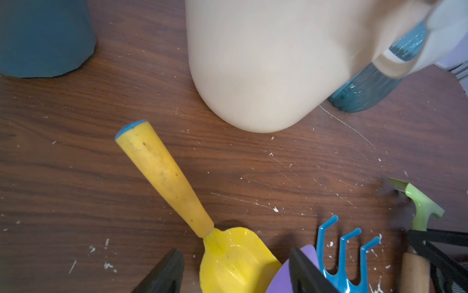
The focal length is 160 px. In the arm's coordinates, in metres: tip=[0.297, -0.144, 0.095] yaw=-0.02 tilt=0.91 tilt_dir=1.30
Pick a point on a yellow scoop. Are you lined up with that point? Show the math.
Yellow scoop: at (235, 261)
Where the gripper would land if it went straight down: (212, 244)
Gap right in the picture ≈ 0.023 m
Gap up in the picture ≈ -0.015 m
Picture right, in the arm's axes = (cos(yaw), sin(yaw)) = (cos(-0.02), sin(-0.02)) = (1.000, -0.020)
Picture up, in the arm's axes = (-sin(yaw), cos(yaw)) = (0.020, 1.000)
Move = gap right × picture right + gap up × picture up = 0.023 × (1.000, -0.020) + (-0.015) × (0.020, 1.000) = (0.023, -0.015) m
New position = tip + move = (0.297, -0.144) + (0.023, -0.015) = (0.320, -0.159) m
Length of the move = √(0.023² + (-0.015)²) = 0.027 m
Lined up (within 0.02 m)? 0.027 ≥ 0.02, so no
